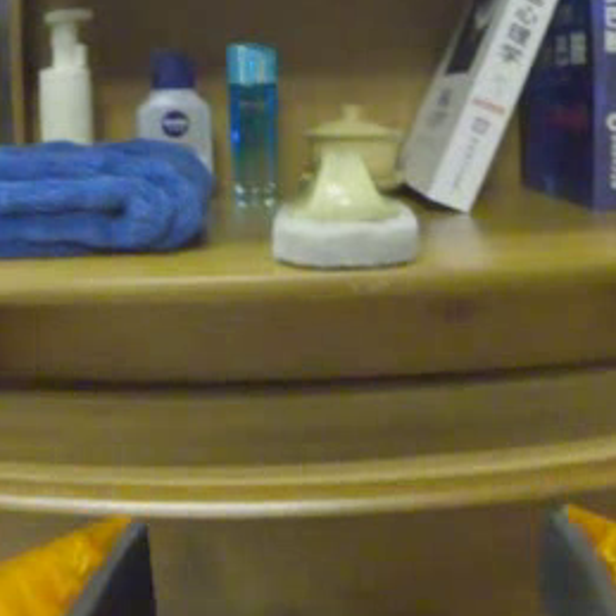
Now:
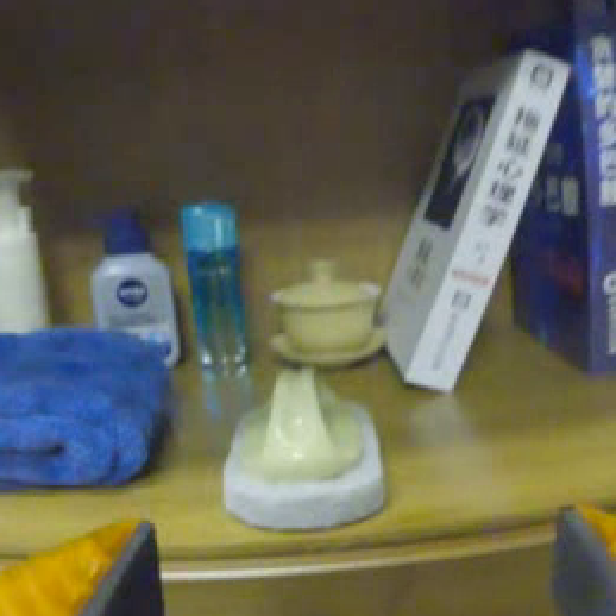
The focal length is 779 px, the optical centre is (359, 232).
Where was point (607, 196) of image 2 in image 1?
[611, 45]
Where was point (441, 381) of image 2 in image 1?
[459, 200]
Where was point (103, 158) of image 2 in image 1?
[153, 13]
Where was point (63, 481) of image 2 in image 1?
[119, 244]
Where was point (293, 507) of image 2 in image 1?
[338, 244]
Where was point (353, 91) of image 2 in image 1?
out of view
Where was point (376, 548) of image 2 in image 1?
[410, 285]
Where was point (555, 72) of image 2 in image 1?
out of view
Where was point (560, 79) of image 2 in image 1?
out of view
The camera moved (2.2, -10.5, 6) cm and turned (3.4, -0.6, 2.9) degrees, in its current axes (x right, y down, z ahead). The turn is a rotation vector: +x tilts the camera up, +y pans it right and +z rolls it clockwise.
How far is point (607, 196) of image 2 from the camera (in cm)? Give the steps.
In image 1: (611, 45)
Lens distortion: too large to triangulate
Estimated depth: about 47.8 cm
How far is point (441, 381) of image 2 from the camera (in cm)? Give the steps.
In image 1: (459, 200)
Lens distortion: too large to triangulate
Estimated depth: about 49.1 cm
